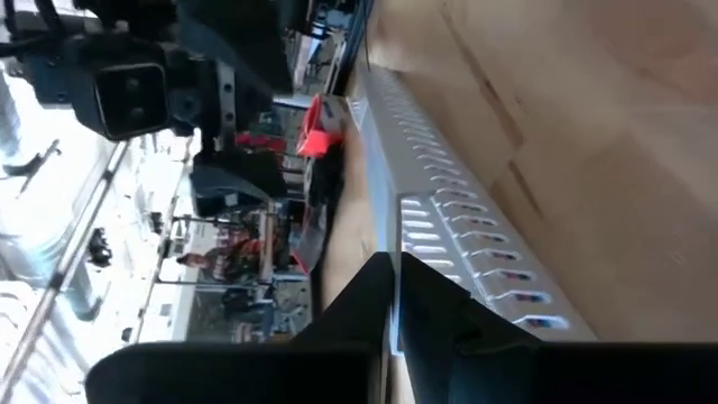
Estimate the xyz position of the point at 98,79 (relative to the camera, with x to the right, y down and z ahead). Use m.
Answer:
(-0.149, -0.071, 0.204)

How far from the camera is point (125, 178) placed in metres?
3.53

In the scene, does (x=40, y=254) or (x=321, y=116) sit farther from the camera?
(x=40, y=254)

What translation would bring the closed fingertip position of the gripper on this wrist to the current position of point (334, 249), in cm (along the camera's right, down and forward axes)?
(-5.5, 5.8, 51.3)

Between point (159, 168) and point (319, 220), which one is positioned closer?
point (319, 220)

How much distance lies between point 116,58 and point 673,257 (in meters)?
0.29

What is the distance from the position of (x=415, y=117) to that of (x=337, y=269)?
33.7cm

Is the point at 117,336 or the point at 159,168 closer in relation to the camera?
the point at 117,336

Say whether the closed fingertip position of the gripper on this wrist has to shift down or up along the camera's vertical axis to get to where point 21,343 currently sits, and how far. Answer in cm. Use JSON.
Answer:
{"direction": "down", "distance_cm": 92.6}

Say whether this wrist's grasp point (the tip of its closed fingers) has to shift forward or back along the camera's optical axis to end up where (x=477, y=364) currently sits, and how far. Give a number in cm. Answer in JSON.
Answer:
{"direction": "back", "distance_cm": 5.9}

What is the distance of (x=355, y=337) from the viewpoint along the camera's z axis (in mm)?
58

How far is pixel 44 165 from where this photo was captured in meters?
2.62

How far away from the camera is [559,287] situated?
18.0 cm

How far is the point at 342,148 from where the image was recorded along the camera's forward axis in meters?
0.65

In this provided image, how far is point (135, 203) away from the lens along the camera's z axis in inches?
141.05

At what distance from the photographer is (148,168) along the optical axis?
3679mm

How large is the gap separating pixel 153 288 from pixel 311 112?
141.14 inches

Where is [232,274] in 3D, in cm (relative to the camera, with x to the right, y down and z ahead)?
(-128.7, 69.6, 363.1)

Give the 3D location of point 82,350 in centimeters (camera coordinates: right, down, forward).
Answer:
(-244.6, 127.9, 315.0)

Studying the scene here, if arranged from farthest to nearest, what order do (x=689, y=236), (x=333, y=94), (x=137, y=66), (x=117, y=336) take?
1. (x=117, y=336)
2. (x=333, y=94)
3. (x=137, y=66)
4. (x=689, y=236)

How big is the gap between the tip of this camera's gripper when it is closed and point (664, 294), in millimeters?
111

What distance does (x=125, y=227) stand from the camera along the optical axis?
3.51 metres

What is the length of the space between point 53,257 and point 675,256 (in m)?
3.57

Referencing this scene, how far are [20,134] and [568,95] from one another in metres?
3.30

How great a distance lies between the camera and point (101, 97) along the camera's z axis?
0.684ft

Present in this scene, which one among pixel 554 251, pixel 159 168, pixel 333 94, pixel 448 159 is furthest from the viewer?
pixel 159 168
